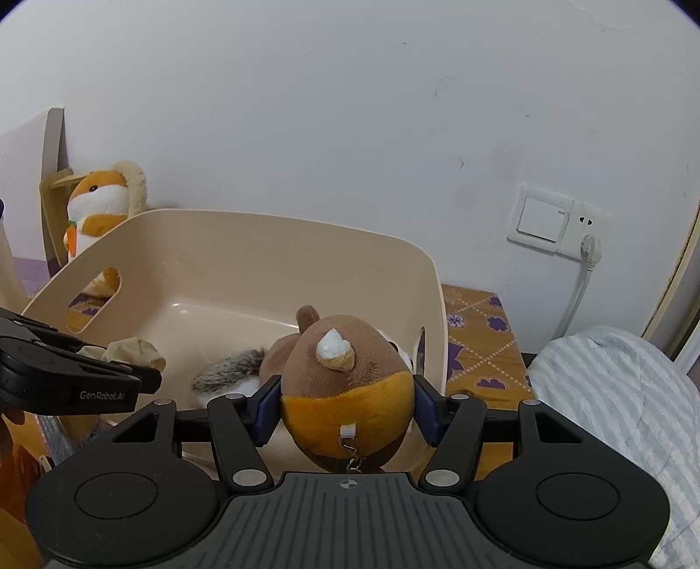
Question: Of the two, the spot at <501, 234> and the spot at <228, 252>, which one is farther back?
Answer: spot at <501, 234>

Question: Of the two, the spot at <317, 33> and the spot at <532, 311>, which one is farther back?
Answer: spot at <532, 311>

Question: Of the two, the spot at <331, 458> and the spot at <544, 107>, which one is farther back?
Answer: spot at <544, 107>

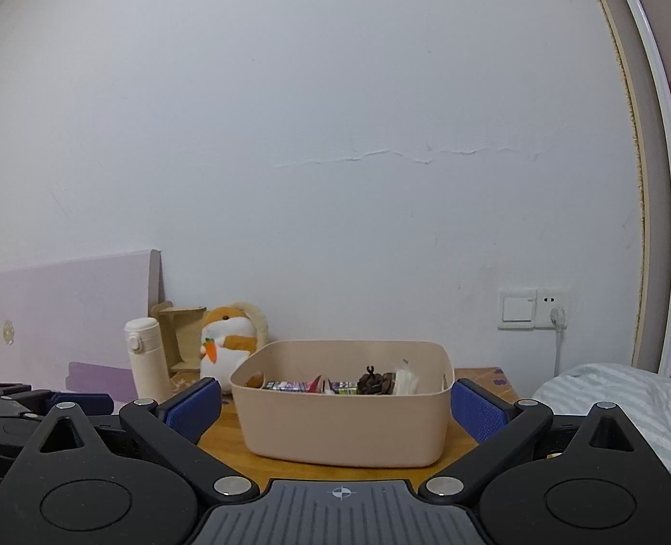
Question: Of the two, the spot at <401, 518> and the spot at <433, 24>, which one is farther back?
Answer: spot at <433, 24>

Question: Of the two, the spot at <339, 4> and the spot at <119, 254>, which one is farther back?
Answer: spot at <119, 254>

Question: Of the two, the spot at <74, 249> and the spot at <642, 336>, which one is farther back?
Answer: spot at <74, 249>

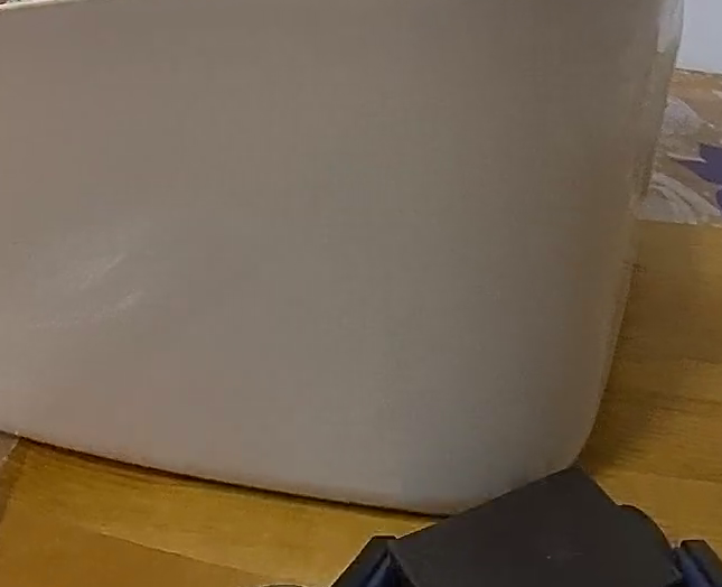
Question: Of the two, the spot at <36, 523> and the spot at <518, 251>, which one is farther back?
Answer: spot at <36, 523>

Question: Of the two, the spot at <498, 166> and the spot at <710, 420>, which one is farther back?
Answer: spot at <710, 420>

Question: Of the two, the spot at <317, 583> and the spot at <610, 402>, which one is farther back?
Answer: spot at <610, 402>

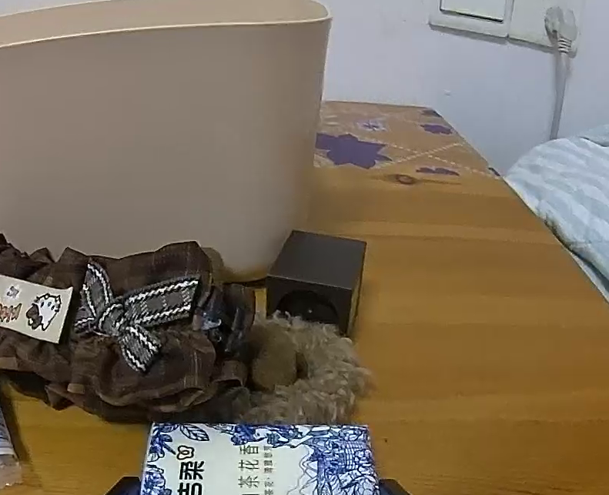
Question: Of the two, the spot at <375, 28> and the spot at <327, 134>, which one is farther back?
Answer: spot at <375, 28>

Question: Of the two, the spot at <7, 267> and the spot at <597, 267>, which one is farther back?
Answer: spot at <597, 267>

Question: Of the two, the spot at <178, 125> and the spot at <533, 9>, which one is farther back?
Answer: spot at <533, 9>

